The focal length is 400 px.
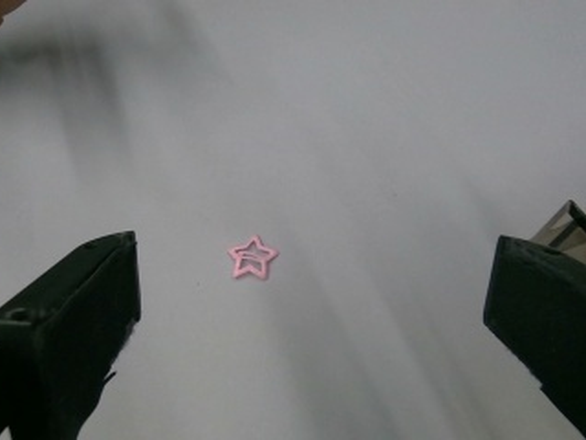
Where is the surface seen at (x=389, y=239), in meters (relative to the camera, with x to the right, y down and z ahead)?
(0.054, 0.011, 0.228)

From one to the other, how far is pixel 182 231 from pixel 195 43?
181 millimetres

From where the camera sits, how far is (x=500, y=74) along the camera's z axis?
0.28 m

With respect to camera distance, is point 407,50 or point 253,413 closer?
point 253,413

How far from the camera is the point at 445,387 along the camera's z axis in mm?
188

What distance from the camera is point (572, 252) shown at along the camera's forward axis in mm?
119

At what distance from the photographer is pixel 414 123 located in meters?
0.27

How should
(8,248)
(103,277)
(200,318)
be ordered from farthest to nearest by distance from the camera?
(8,248)
(200,318)
(103,277)

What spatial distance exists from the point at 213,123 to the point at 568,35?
26.5 cm

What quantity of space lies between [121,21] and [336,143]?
24.3 cm

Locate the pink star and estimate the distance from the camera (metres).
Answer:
(251, 257), 0.227 metres

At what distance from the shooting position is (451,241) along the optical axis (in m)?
0.23

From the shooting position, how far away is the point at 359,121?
10.75 inches

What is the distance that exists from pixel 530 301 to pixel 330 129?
20.7 cm

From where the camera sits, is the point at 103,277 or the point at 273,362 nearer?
the point at 103,277

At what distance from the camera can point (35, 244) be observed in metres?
0.24

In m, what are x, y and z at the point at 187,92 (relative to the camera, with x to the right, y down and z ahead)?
(-0.081, -0.098, 0.301)

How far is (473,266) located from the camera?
0.710 feet
